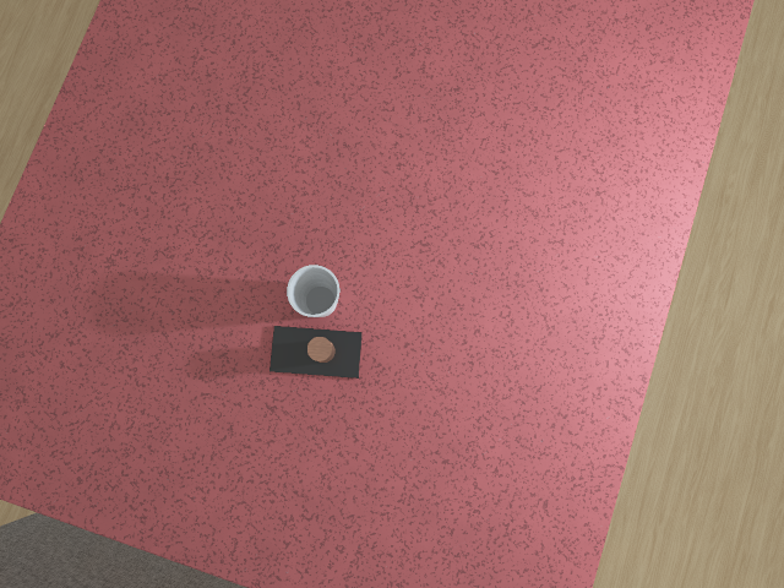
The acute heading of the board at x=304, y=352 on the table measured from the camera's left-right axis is 4°.
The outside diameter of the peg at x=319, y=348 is 0.033 m.
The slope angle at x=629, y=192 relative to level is 0°.
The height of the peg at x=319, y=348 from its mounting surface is 0.059 m.
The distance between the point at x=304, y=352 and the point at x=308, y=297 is 0.079 m.
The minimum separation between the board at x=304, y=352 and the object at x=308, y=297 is 0.017 m.
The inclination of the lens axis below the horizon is 82°.
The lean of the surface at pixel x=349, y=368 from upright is 90°.
